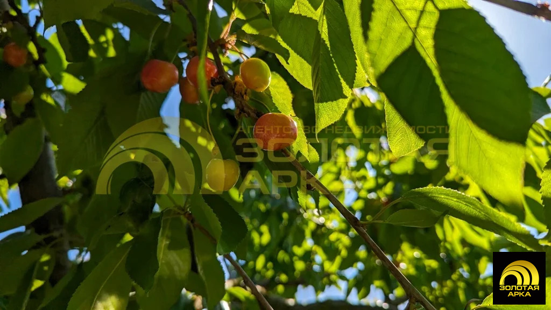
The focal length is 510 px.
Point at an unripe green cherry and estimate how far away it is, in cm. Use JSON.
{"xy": [222, 174], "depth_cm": 26.1}
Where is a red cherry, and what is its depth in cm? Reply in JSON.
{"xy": [275, 131], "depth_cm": 23.7}
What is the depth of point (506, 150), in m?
0.166
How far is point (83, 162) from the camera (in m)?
0.281
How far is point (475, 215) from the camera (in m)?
0.219
